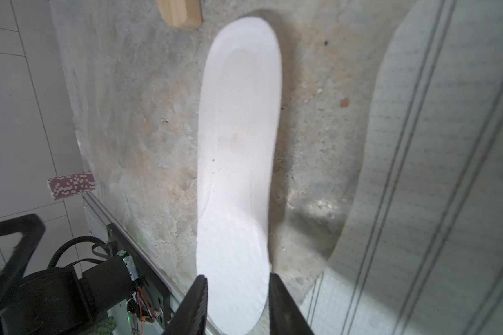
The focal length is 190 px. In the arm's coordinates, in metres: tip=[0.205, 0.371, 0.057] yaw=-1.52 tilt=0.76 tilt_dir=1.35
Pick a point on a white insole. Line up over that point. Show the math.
White insole: pixel (242, 74)
Going straight down, the gripper lands at: (278, 243)
Gap right in the image ~ -0.025 m
Gap up in the image ~ 0.093 m
Image right, in the arm's axes = (cos(yaw), sin(yaw)) = (cos(-1.52), sin(-1.52)) = (0.051, -0.999)
Image up, in the arm's axes = (-sin(yaw), cos(yaw)) = (0.999, 0.051)
Move = gap right * image right + gap up * image up = -0.025 * (0.051, -0.999) + 0.093 * (0.999, 0.051) = (0.092, 0.030) m
Target = tip + move = (0.205, 0.371) + (0.092, 0.030) = (0.297, 0.401) m
Distance to move = sqrt(0.092**2 + 0.030**2) = 0.097 m
Lined up already (within 0.02 m)? 0.097 >= 0.02, so no
